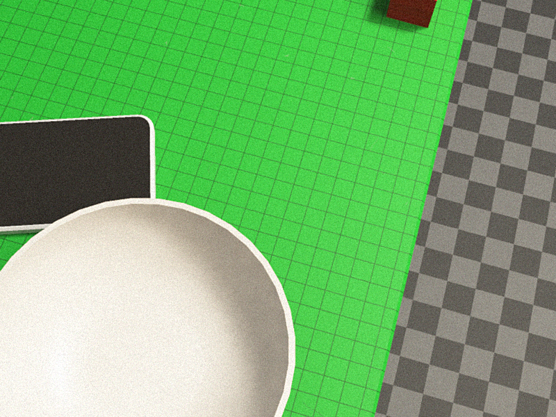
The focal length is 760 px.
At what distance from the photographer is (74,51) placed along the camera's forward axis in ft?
1.576

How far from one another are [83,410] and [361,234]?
17.9cm

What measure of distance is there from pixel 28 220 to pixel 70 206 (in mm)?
25

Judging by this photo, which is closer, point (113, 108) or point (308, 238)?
point (308, 238)

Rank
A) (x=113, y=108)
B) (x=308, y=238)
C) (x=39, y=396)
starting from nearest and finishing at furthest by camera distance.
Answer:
(x=39, y=396) → (x=308, y=238) → (x=113, y=108)

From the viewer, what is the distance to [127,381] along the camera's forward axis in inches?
15.69

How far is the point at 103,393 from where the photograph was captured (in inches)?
15.58

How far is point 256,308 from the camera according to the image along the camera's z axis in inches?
15.53

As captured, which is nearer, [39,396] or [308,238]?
[39,396]

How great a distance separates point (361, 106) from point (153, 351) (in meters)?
0.194

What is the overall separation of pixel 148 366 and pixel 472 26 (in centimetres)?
109.5

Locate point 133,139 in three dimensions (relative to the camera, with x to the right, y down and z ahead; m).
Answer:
(-0.086, -0.041, 0.448)

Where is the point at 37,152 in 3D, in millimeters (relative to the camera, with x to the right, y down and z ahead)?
(-142, -33, 444)

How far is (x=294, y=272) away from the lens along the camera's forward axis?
42.7 centimetres

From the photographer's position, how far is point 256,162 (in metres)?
0.452

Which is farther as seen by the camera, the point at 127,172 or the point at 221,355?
the point at 127,172

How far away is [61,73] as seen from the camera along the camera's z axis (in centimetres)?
47.4

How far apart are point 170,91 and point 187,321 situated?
0.148m

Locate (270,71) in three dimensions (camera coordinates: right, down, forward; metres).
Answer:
(-0.005, -0.086, 0.477)

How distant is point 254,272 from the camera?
0.389m

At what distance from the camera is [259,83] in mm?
473

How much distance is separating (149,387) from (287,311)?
0.089m

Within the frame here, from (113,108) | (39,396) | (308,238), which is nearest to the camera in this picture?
(39,396)
